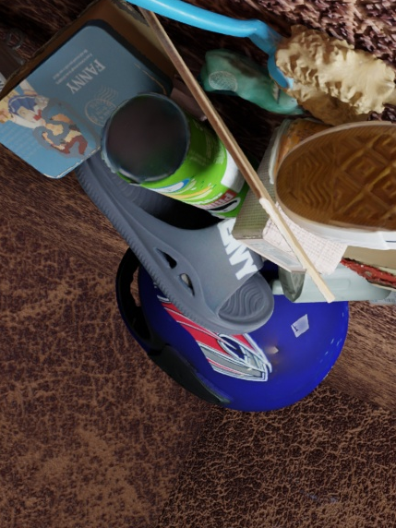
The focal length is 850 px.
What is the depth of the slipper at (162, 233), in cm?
85.7
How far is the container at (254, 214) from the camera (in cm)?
74.6
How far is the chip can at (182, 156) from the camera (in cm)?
72.0
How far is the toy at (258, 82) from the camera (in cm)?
65.2
